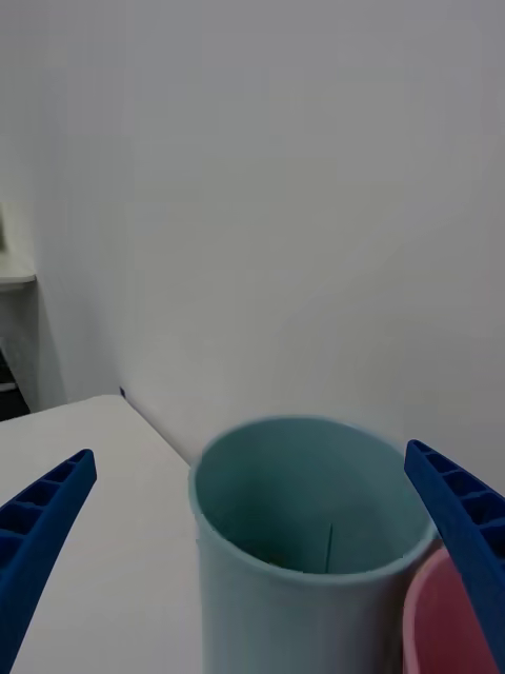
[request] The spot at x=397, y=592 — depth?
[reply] 221mm
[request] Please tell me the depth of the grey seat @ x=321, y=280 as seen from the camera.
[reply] I can't see the grey seat here.
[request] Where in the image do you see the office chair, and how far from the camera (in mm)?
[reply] I don't see the office chair anywhere in the frame.
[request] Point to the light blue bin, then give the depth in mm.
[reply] x=305, y=506, 380mm
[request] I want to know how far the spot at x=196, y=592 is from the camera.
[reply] 438mm
